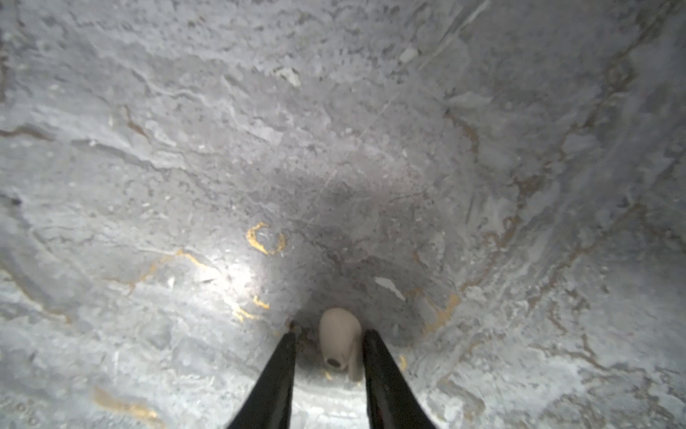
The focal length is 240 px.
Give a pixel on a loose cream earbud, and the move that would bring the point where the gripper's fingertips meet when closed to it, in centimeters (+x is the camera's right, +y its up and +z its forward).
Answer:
(338,338), offset (0.2, 0.5, -0.4)

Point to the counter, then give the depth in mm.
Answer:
(186, 148), 84 mm

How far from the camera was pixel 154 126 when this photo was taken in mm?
82

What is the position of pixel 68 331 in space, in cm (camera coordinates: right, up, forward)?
(-10.3, -4.4, 9.3)

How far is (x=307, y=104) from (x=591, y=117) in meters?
0.103

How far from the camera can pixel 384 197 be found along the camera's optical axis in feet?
0.291

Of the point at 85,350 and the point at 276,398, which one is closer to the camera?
the point at 276,398

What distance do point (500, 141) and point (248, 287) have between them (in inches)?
4.21

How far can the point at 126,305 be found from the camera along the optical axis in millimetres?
92

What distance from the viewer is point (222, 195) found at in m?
0.087

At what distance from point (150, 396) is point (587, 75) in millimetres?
202

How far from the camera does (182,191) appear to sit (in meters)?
0.086

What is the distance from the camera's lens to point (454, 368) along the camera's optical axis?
0.101 metres

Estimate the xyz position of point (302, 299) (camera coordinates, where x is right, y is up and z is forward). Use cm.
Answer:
(-1.2, -3.3, 9.4)

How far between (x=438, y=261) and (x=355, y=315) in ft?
0.126

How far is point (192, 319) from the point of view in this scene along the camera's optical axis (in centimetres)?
9.4

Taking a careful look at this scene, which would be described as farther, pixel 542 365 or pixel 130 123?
pixel 542 365

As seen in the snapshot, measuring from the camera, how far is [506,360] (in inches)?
3.98
